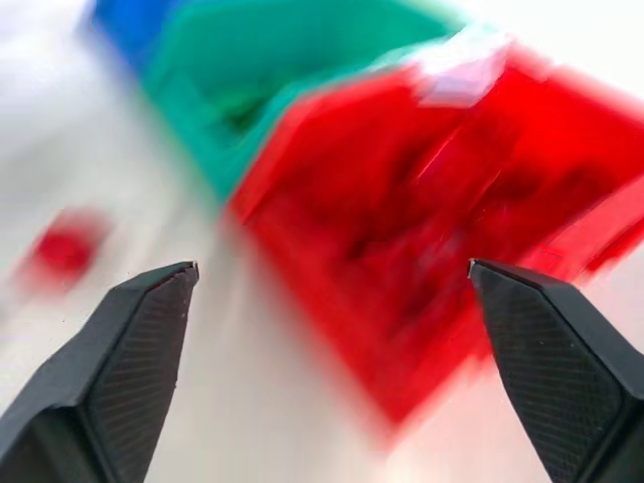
[INFO] more distant of the point at <116, 337> / the point at <471, 206>: the point at <471, 206>
[INFO] farther target (the point at <495, 166>, the point at <561, 306>): the point at <495, 166>
[INFO] camera-nearest of the point at <592, 364> and the point at <232, 318>: the point at <592, 364>
[INFO] the point at <406, 276> depth (from camera): 187 mm
[INFO] 3D distance between the point at <232, 318> and the point at <471, 206>: 136 mm
[INFO] the point at <495, 166> ↔ the point at <406, 276> distance: 88 mm
